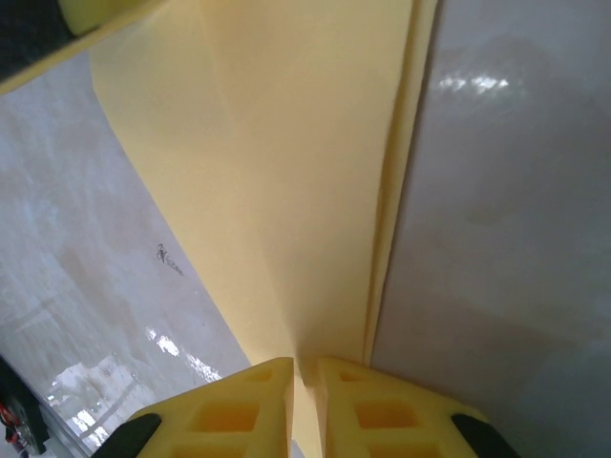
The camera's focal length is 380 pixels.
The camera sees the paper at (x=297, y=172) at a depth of 7.6 centimeters.
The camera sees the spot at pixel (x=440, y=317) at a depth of 6.8 centimeters.
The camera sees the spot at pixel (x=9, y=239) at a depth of 20.7 centimeters.
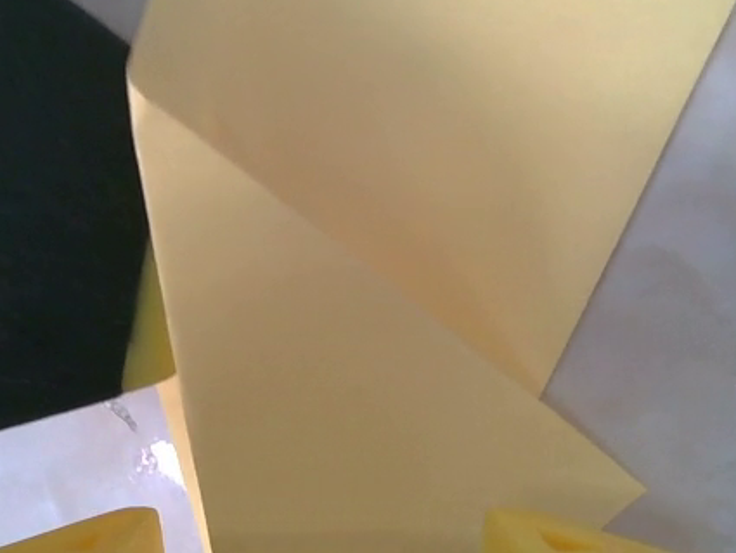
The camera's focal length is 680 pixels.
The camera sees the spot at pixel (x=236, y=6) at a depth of 12.6 centimeters.
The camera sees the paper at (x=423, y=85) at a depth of 11.5 centimeters.
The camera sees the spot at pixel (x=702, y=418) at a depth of 10.2 centimeters.
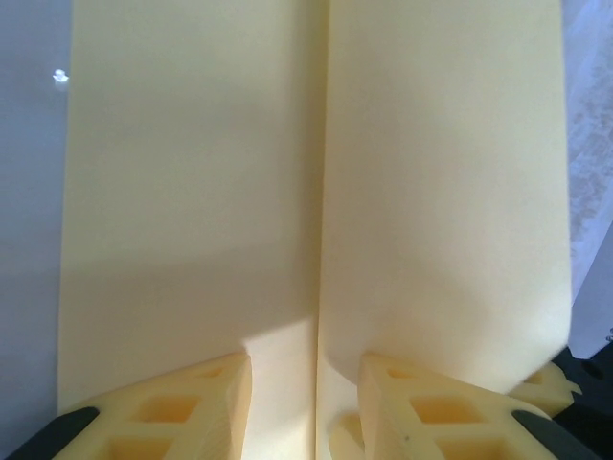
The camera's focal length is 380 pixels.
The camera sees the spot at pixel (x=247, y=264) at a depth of 8.3 centimeters.
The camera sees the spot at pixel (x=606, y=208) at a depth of 35.0 centimeters.
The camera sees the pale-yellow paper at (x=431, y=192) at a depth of 9.5 centimeters.
